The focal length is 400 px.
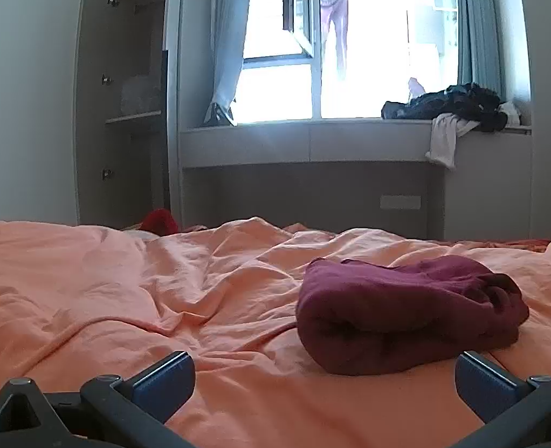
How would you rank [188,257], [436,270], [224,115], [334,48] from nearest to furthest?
[436,270] → [188,257] → [224,115] → [334,48]

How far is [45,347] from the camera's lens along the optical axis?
0.352 m

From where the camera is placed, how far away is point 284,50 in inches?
102.06

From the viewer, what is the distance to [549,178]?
5.634ft

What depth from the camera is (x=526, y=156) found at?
173.3 centimetres

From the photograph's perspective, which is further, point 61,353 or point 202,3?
point 202,3

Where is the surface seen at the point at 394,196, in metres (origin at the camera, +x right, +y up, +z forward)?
(0.727, 0.174, 2.414)

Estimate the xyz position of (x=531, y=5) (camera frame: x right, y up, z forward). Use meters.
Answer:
(1.311, 1.228, 1.613)

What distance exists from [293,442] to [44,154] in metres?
1.994

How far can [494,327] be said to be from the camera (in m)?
0.299

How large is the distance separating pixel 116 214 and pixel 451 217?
75.21 inches

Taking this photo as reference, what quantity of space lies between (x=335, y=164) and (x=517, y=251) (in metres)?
1.757

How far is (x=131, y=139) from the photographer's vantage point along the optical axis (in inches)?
96.84

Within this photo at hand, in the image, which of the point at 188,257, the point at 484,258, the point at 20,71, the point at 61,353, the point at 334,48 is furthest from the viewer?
the point at 334,48

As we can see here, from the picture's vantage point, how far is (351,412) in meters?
0.267

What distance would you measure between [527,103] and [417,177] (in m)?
0.833

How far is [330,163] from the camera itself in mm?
2454

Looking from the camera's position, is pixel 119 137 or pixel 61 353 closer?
pixel 61 353

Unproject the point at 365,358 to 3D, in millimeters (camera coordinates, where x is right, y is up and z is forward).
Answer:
(73, -110, 315)

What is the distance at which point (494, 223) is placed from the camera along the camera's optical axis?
1820 mm

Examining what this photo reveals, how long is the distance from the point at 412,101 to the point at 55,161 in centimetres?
186.9

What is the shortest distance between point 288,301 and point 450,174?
153.2 centimetres
